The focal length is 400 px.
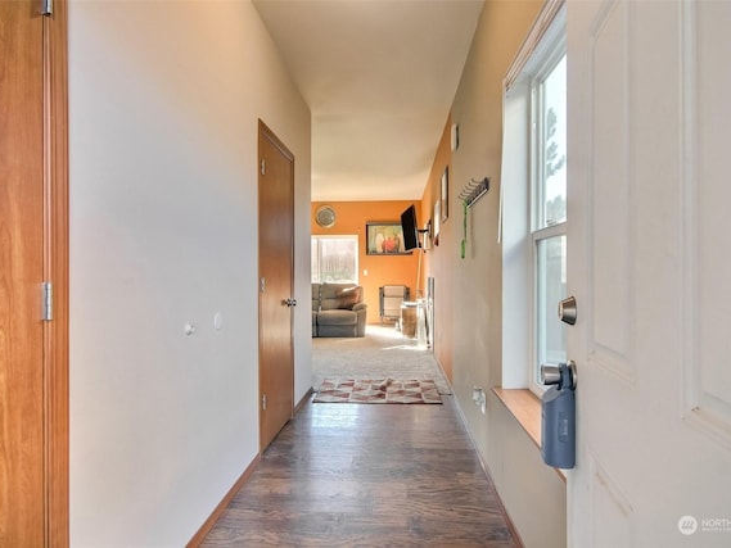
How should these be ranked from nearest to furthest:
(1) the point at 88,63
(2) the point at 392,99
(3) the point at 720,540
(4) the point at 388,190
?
(3) the point at 720,540 → (1) the point at 88,63 → (2) the point at 392,99 → (4) the point at 388,190

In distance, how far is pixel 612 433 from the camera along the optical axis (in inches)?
24.7

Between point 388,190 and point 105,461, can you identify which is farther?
point 388,190

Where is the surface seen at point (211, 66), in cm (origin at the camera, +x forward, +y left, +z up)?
(180, 69, 93)

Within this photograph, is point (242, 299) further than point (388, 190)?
No

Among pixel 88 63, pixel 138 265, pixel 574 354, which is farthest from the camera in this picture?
pixel 138 265

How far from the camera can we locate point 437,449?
2.56 metres

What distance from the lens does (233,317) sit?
6.72ft

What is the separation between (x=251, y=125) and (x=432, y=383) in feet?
9.92

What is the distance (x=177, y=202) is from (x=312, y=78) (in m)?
2.11

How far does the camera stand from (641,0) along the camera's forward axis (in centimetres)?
55

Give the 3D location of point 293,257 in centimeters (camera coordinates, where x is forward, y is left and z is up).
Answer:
(319, 57, 13)

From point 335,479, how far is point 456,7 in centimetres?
273

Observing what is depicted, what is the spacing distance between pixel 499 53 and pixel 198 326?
188cm

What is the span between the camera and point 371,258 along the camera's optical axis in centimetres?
881

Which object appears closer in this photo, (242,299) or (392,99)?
(242,299)

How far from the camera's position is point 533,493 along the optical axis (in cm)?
148

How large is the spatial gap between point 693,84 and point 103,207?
1280mm

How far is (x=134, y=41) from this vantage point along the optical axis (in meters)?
1.25

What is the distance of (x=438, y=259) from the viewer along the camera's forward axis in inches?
197

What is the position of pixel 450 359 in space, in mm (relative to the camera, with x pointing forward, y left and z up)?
(3872, -810, -824)

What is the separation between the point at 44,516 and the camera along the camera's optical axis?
0.93 metres

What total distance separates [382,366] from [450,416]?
180 cm
